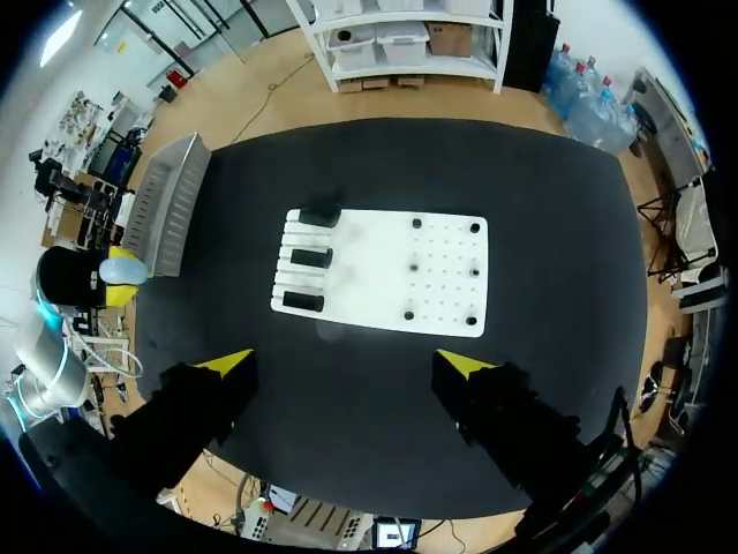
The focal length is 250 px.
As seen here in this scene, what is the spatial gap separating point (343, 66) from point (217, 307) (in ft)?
5.265

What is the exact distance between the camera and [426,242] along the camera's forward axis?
0.309m

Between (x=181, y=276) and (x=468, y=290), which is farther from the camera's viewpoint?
(x=181, y=276)

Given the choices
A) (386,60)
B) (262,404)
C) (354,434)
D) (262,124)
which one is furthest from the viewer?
(262,124)

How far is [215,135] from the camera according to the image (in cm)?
165.7

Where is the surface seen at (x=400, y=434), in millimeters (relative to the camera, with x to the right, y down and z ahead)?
(63, 224, 272)

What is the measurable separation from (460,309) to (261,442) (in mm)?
381

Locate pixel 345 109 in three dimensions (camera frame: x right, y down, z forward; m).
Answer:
(-0.058, -1.042, 1.339)

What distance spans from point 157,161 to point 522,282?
0.880 m

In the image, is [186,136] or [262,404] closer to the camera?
[262,404]

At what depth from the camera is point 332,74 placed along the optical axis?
4.045 ft

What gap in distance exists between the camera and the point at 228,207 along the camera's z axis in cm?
41.9

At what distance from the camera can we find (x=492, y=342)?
266 millimetres

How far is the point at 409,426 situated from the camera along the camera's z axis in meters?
0.272

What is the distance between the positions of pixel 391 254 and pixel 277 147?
31.4 centimetres

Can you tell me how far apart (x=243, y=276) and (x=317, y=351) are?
17.7 cm

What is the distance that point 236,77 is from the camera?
1847mm

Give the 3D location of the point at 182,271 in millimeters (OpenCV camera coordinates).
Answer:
(-363, 5, 425)

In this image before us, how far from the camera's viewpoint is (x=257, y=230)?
1.274 ft

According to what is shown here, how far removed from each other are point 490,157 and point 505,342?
0.895ft

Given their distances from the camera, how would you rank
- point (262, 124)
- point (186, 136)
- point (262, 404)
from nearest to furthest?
point (262, 404) → point (186, 136) → point (262, 124)

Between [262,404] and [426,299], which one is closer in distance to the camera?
[426,299]

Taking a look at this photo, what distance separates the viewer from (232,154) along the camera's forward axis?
0.453m
